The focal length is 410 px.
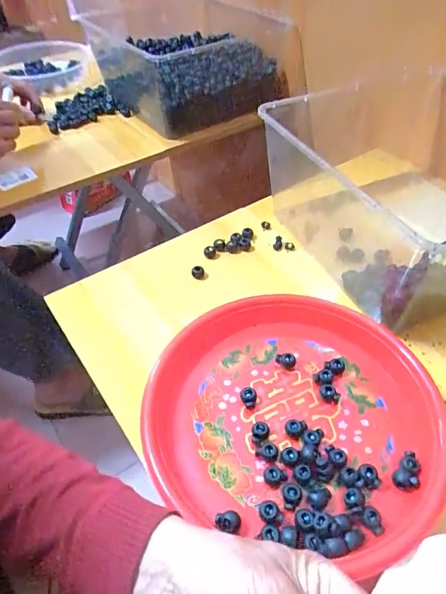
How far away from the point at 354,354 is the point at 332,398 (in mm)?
59

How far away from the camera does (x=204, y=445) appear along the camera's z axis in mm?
358

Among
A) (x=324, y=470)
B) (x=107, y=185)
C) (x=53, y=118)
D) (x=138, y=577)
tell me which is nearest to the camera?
(x=138, y=577)

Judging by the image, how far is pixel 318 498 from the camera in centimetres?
31.5

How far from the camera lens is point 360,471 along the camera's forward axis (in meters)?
0.33

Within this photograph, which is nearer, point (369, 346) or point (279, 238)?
point (369, 346)

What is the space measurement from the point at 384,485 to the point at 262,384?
0.429 ft

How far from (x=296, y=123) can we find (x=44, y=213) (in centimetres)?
93.7

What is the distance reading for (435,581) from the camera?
0.28 metres

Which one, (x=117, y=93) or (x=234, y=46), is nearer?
(x=234, y=46)

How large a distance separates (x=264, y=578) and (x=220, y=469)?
0.14 metres

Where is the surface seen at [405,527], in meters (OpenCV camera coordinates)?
(0.131, 0.166, 0.298)

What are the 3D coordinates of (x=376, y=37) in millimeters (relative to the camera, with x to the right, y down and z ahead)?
(307, -520, 828)

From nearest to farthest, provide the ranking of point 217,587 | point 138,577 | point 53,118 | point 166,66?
point 217,587
point 138,577
point 166,66
point 53,118

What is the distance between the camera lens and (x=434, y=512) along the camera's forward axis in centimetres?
29.9

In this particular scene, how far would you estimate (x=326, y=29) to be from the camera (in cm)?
78.7

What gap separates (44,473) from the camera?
287 millimetres

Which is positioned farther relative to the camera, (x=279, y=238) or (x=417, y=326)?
(x=279, y=238)

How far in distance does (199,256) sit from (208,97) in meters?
0.43

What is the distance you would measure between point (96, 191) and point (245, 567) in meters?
1.22

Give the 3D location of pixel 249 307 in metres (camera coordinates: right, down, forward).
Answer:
(0.028, 0.012, 0.437)

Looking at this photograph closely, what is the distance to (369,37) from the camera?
2.715 feet

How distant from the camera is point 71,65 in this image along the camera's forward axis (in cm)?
91.1
